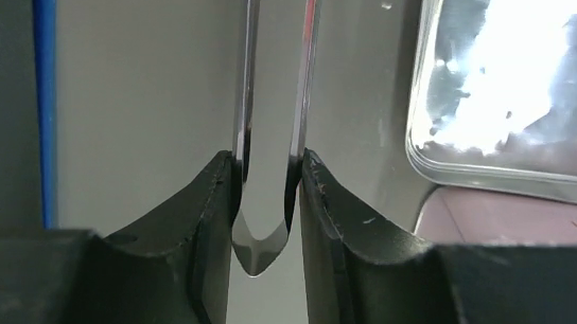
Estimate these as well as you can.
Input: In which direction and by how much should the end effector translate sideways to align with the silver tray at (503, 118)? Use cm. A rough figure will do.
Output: right: 11 cm
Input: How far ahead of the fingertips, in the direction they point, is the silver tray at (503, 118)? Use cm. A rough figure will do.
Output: about 4 cm
